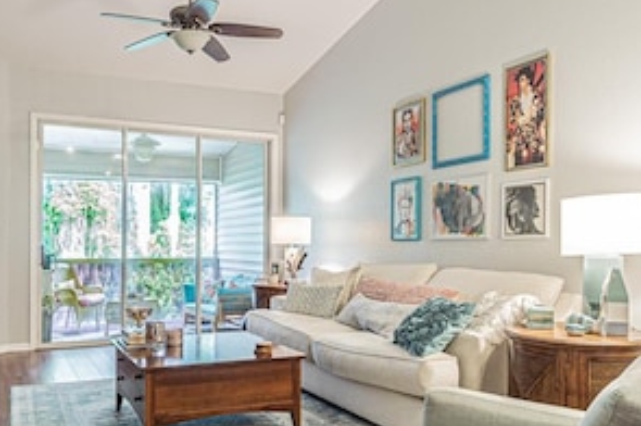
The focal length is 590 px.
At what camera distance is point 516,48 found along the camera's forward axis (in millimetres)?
4089

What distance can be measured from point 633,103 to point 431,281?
171cm

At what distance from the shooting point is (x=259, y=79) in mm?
6706

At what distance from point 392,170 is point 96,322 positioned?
11.5 feet

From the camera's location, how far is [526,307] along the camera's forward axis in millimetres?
3380

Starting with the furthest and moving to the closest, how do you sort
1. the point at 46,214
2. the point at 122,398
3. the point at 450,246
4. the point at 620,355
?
the point at 46,214, the point at 450,246, the point at 122,398, the point at 620,355

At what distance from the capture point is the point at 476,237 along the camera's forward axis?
434 centimetres

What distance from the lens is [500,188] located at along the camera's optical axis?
165 inches

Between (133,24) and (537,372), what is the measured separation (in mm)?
4308

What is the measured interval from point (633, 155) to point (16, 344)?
211 inches

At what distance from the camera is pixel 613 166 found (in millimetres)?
3485

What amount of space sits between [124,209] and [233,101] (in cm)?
179

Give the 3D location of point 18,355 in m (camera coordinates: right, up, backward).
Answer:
(-2.86, -1.34, -5.26)

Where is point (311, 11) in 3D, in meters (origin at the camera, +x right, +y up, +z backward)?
(-0.11, 1.81, -5.49)

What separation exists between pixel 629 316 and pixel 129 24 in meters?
4.44

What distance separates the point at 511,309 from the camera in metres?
3.39

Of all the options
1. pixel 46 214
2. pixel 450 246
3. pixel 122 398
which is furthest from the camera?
pixel 46 214

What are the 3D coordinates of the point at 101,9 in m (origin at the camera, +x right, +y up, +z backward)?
(-1.85, 1.68, -4.90)

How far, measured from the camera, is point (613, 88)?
137 inches

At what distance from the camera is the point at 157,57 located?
592 centimetres

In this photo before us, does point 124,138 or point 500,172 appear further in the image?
point 124,138

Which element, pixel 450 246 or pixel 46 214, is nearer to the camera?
pixel 450 246
